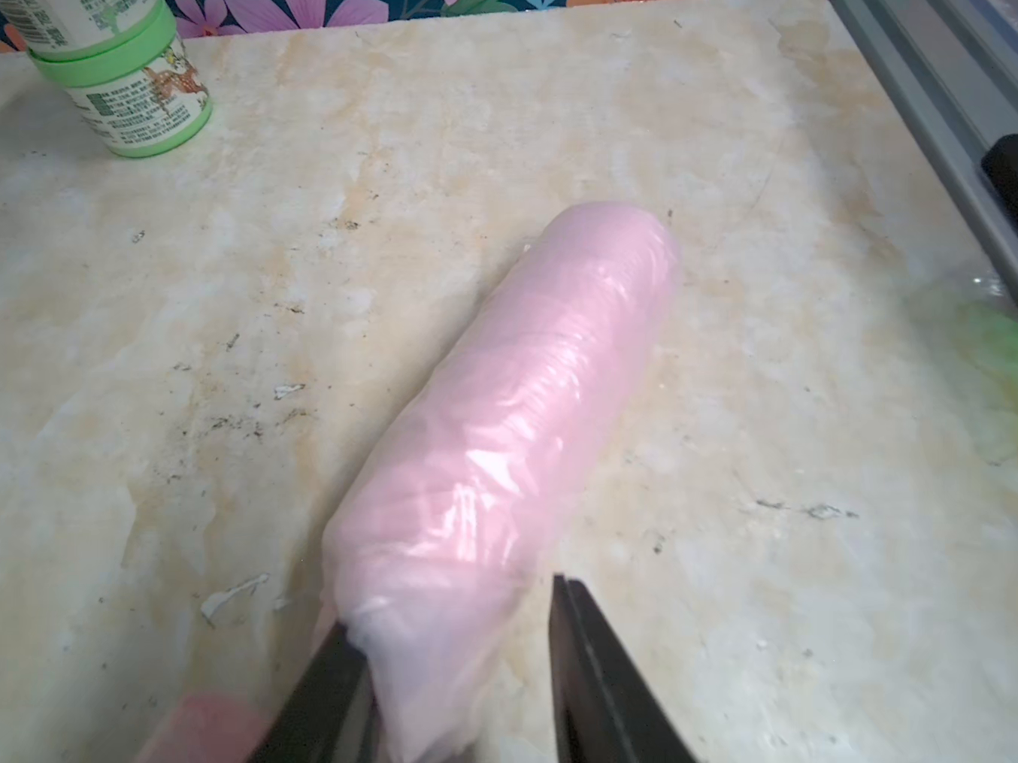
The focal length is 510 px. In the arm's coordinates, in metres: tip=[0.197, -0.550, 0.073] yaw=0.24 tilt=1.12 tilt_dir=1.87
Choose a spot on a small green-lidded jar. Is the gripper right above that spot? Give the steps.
Small green-lidded jar: pixel (136, 89)
Spot straight below the gripper: (502, 645)
Error right in the picture ≈ -0.173 m
Error up in the picture ≈ 0.223 m
Picture right, in the arm's axes = (cos(yaw), sin(yaw)) = (cos(0.24), sin(0.24)) = (0.971, 0.238)
Picture up, in the arm's axes = (-sin(yaw), cos(yaw)) = (-0.238, 0.971)
Move = error right · picture right + error up · picture up = -0.173 · (0.971, 0.238) + 0.223 · (-0.238, 0.971) = (-0.221, 0.175) m
Target = tip + move = (0.197, -0.550) + (-0.221, 0.175) = (-0.024, -0.375) m
Distance to move = √((-0.221)² + 0.175²) = 0.282 m
Lined up (within 0.02 m)? 0.282 ≥ 0.02, so no
